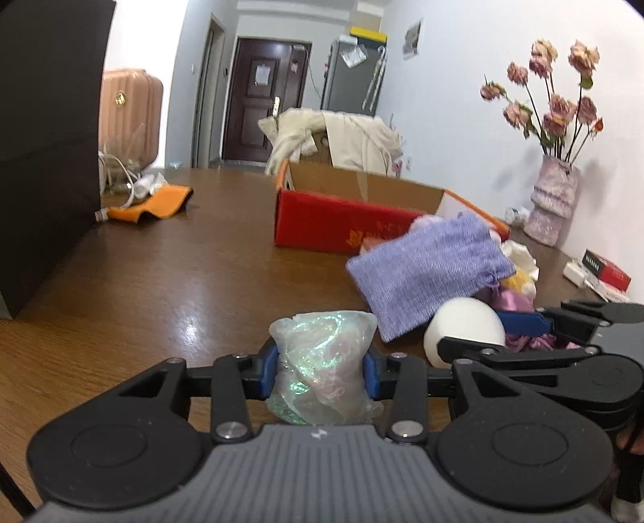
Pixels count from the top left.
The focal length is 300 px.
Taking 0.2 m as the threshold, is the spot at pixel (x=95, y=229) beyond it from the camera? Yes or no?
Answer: yes
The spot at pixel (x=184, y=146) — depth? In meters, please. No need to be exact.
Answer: approx. 2.8 m
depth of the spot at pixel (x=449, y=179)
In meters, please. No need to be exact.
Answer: approx. 1.3 m
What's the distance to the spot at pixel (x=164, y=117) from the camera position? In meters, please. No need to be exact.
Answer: approx. 2.2 m
